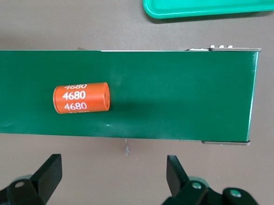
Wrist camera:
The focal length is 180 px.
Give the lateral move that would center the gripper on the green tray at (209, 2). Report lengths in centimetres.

16.7 centimetres to the right.

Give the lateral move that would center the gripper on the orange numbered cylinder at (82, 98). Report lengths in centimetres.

5.5 centimetres to the left.

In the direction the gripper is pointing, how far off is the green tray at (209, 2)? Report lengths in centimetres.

Roughly 19.5 centimetres.

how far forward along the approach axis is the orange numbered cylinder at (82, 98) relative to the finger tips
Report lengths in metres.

Roughly 0.107 metres.

